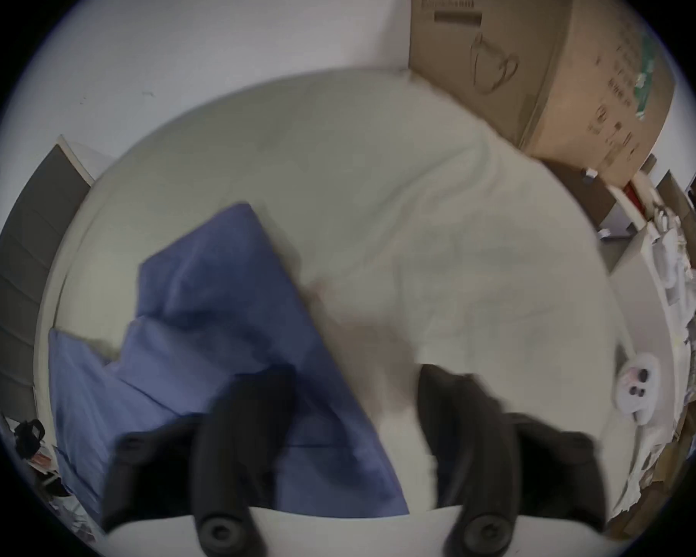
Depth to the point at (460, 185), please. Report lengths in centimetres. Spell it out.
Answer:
eighteen centimetres
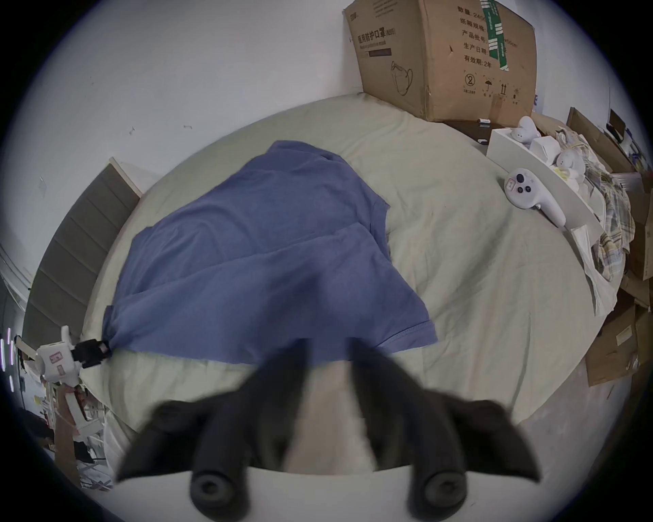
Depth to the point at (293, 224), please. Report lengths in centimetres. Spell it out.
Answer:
twenty-four centimetres
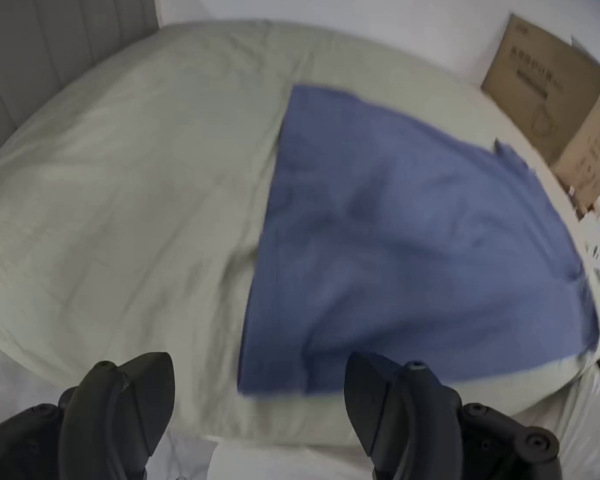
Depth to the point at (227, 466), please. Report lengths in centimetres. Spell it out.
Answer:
ten centimetres
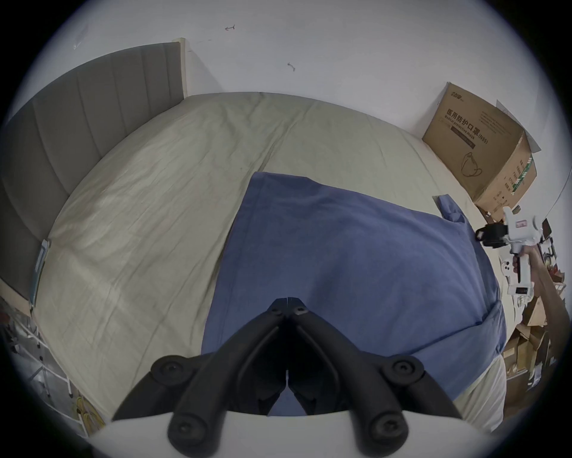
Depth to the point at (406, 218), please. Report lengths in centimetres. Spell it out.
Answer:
twenty-six centimetres
